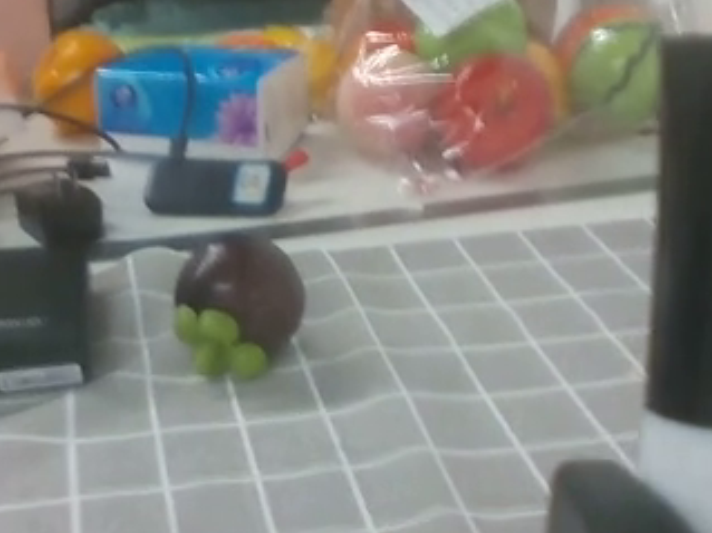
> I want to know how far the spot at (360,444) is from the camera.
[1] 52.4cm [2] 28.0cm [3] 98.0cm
[1] 52.4cm
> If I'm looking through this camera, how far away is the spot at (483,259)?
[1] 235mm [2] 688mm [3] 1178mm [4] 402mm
[2] 688mm
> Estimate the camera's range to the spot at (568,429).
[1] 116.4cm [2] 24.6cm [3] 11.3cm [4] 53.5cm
[4] 53.5cm
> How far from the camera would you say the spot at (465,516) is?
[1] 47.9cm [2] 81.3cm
[1] 47.9cm
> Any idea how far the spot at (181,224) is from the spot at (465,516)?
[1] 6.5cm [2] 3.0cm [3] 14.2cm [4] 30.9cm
[4] 30.9cm
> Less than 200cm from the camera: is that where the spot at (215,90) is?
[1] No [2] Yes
[2] Yes
